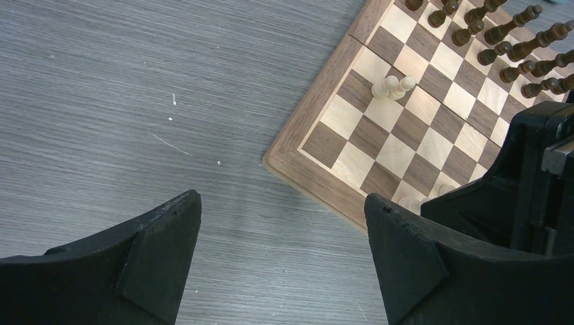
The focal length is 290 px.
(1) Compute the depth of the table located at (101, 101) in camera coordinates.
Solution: ~24.1 cm
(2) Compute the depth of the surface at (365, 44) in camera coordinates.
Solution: ~27.2 cm
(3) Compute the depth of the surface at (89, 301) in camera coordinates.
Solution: ~6.5 cm
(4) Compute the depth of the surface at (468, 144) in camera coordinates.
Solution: ~28.3 cm
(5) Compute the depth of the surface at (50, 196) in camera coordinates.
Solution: ~22.5 cm
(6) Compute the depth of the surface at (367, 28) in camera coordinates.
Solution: ~27.5 cm
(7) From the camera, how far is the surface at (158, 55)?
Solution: ~25.6 cm
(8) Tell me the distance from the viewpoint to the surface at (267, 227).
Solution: ~25.7 cm
